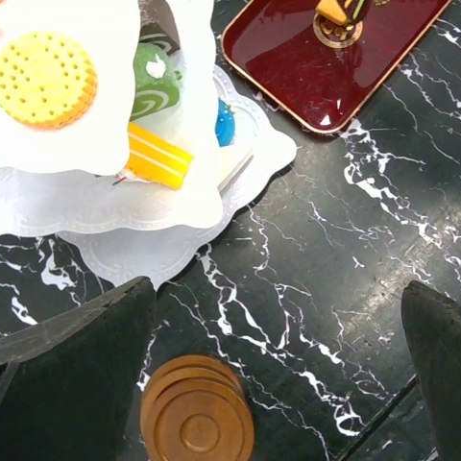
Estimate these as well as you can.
Which image direction, right or left, takes a centred tool toward the red tray at 317,64?
right
For someone standing in front of the camera and facing it, is the red tray at 317,64 to their right or left?
left
